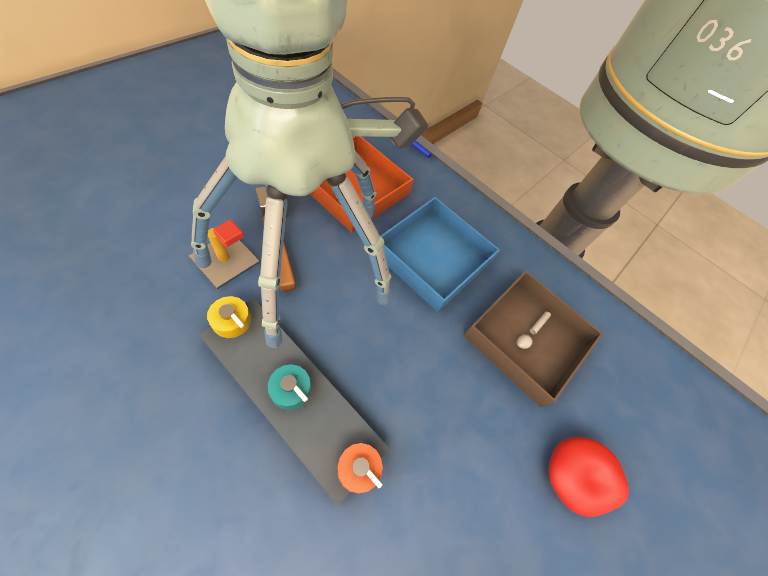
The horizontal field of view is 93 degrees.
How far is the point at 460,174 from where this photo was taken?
692mm

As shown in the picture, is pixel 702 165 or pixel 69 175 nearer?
pixel 702 165

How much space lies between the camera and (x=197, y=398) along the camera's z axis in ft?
1.45

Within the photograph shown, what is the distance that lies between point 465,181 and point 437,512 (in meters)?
0.54

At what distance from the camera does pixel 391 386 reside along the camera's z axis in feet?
1.58

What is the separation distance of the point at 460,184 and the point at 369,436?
0.48 metres

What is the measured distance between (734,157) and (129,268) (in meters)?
0.86

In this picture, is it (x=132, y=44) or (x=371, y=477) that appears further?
(x=132, y=44)

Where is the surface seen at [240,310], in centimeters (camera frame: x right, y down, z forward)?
(-17.9, 2.8, 45.6)

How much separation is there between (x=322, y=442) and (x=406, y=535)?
0.14 m

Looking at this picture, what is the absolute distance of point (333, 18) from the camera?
187mm

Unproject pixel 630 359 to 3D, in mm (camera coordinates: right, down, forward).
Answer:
(373, 108, 553)

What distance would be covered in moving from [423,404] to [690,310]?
73.06 inches

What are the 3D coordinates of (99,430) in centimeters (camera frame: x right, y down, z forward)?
(-32.1, 16.1, 41.2)

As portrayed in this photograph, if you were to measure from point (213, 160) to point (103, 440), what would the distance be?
0.45m

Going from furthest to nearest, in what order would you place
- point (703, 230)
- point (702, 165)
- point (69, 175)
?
point (703, 230), point (69, 175), point (702, 165)

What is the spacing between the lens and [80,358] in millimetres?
446

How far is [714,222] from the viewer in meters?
2.04

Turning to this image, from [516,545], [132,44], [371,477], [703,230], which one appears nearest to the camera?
[371,477]

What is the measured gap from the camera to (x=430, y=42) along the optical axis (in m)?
1.47

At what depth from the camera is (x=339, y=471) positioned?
384 mm

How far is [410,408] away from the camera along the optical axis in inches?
18.58

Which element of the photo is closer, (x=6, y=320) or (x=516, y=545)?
(x=516, y=545)
